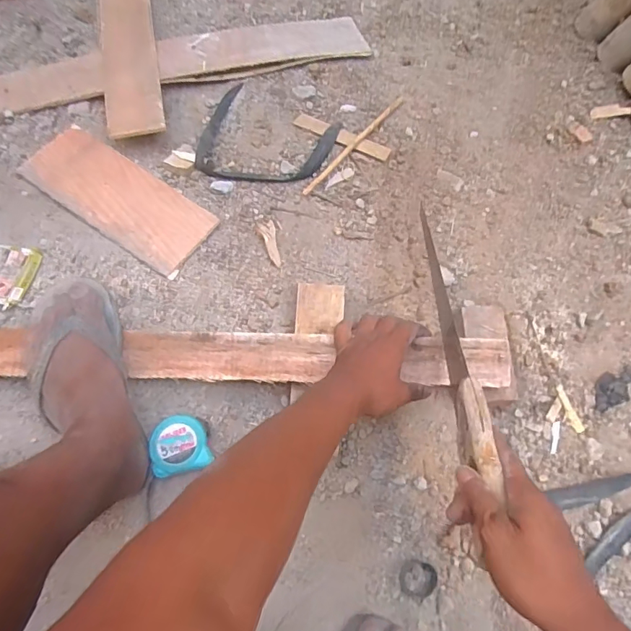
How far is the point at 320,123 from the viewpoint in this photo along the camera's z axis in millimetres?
761

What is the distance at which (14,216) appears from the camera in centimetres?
69.2

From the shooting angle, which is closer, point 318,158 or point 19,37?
point 318,158

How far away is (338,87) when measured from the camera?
79.1cm

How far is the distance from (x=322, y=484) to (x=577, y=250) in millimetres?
487

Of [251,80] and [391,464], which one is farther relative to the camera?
[251,80]

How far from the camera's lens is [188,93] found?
78.0 centimetres

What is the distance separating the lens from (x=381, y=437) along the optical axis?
0.585 m

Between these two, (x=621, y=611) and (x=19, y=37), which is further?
(x=19, y=37)

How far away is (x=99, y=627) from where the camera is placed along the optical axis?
0.190 meters

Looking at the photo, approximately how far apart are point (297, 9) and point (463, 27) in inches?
11.90

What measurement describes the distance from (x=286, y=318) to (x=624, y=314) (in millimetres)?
460

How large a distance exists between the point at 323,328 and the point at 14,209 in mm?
490

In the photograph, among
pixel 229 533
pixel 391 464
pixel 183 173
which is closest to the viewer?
pixel 229 533

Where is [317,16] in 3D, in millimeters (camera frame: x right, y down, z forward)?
(3, -542, 852)

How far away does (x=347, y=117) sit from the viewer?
2.546 ft

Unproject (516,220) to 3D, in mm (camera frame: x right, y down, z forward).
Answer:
(299, -142, 701)

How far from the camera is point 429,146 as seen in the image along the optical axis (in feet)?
2.443

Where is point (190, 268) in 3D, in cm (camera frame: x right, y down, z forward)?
(-17.2, -6.6, 66.0)

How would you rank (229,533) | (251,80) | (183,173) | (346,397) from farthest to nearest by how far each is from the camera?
(251,80)
(183,173)
(346,397)
(229,533)

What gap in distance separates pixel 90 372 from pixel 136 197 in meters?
0.294

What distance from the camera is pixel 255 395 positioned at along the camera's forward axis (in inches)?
23.85

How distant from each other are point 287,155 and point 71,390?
18.00 inches
